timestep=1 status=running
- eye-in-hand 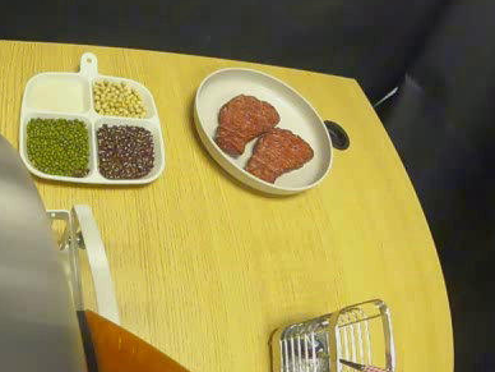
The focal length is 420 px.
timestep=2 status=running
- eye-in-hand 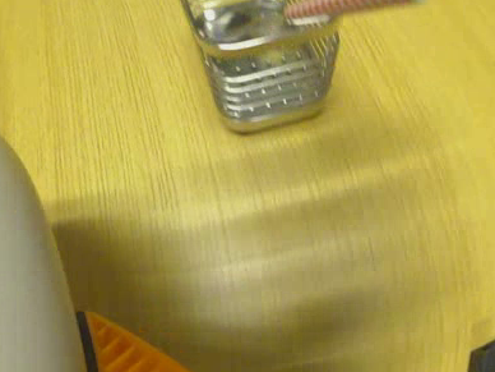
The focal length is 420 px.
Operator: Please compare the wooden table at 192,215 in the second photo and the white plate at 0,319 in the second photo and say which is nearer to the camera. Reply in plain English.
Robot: Of the wooden table at 192,215 in the second photo and the white plate at 0,319 in the second photo, the lower depth value goes to the white plate.
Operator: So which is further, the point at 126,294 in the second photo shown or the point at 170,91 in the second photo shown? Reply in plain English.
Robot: Comparing the point at 126,294 in the second photo shown with the point at 170,91 in the second photo shown, the object at greater depth is the point at 170,91 in the second photo shown.
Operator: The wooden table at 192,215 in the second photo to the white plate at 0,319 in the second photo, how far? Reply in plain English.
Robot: Between the wooden table at 192,215 in the second photo and the white plate at 0,319 in the second photo, the distance is 183 mm.
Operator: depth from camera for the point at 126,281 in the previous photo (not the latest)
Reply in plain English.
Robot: The image puts the point at 126,281 in the previous photo (not the latest) at a depth of 370 mm.
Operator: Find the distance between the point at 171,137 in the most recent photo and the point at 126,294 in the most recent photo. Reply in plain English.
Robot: A straight line from the point at 171,137 in the most recent photo to the point at 126,294 in the most recent photo would be 118 mm long.
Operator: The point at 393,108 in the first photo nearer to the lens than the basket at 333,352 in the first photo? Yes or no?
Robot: no
